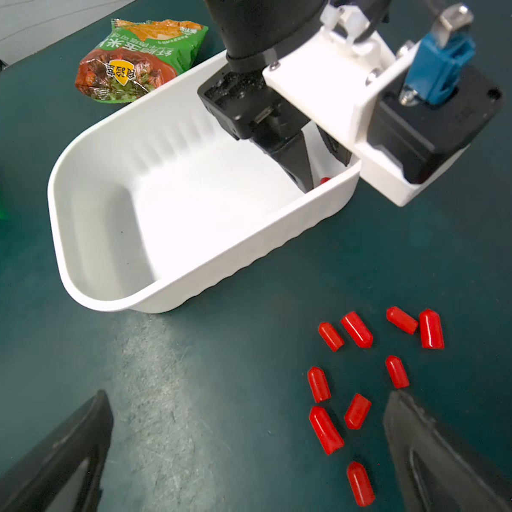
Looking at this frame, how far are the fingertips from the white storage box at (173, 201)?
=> 0.233 meters.
